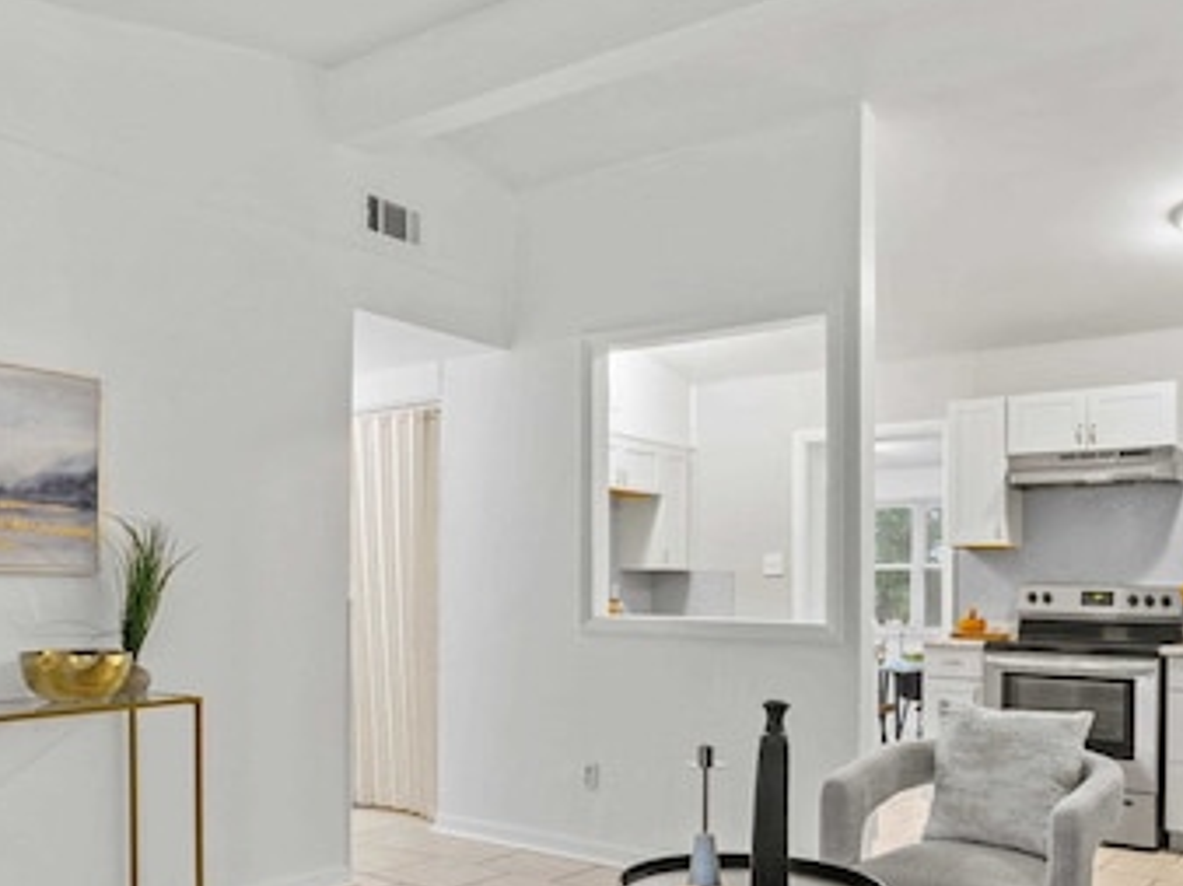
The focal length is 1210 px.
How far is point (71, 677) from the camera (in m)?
3.463
